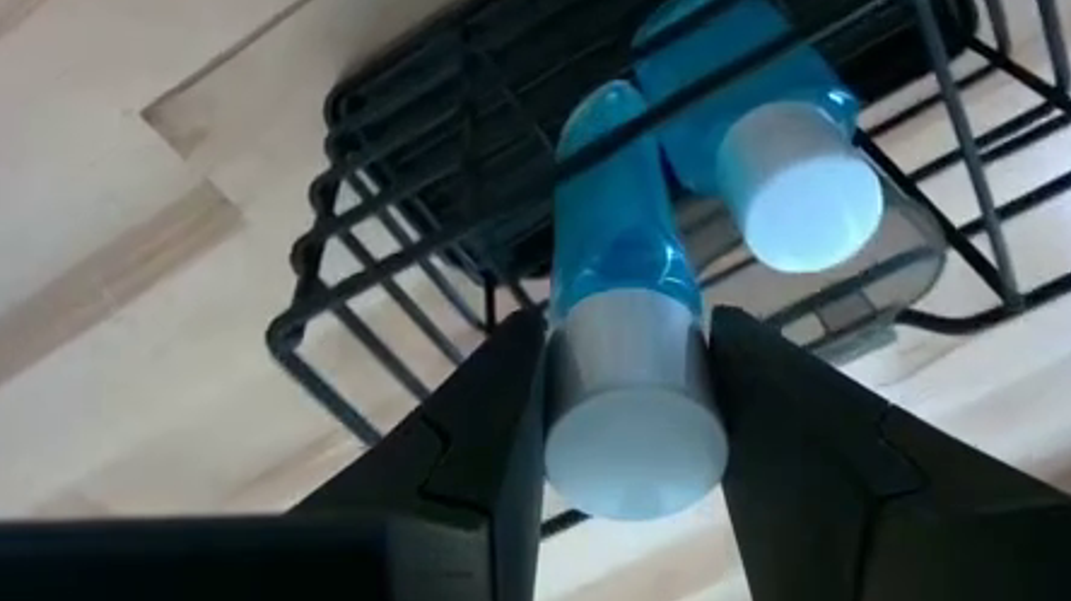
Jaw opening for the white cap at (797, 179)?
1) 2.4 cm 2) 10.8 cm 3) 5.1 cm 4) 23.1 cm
1
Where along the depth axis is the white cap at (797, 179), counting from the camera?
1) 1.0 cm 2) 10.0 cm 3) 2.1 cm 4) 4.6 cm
2
